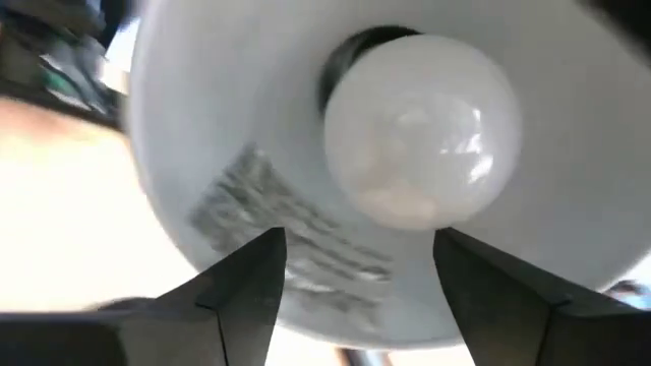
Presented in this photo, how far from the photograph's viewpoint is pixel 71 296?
0.883 feet

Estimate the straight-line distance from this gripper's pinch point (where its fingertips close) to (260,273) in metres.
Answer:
0.04

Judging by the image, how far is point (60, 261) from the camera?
0.927 feet

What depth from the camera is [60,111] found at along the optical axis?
1.307ft

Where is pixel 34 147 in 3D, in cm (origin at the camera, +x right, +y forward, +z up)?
(-31.1, 34.2, 3.9)

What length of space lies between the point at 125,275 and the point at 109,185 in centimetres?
11.9

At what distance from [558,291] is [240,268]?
0.07m

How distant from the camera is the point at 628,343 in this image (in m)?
0.04

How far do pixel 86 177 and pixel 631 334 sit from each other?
44.4 cm

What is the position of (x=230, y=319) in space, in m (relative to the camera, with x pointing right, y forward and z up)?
(-0.019, 0.063, -0.026)

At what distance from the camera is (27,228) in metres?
0.28

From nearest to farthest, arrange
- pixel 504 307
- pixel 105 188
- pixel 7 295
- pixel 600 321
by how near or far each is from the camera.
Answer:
pixel 600 321 → pixel 504 307 → pixel 7 295 → pixel 105 188

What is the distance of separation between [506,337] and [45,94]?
0.51 metres

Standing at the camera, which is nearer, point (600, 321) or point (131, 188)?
point (600, 321)

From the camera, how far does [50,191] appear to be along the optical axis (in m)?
0.32

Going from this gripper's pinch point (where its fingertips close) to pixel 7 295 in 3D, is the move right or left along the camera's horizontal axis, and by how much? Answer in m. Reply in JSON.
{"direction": "left", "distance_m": 0.250}

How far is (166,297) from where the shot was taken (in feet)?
0.21

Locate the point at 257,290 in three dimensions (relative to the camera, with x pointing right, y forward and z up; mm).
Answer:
(-17, 78, -25)

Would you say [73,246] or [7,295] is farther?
[73,246]

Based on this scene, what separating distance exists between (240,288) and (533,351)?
0.06 metres

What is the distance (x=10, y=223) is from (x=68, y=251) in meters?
0.05

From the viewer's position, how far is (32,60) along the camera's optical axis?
0.37 metres

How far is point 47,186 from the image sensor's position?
0.32 m

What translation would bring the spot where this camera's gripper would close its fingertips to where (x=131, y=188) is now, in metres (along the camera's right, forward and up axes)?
(-0.249, 0.283, 0.015)

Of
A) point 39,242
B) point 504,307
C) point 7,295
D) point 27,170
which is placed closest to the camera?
point 504,307

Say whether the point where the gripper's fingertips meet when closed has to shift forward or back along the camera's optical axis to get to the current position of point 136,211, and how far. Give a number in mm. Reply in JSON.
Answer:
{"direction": "forward", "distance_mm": 264}

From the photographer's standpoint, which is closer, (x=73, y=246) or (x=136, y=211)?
(x=73, y=246)
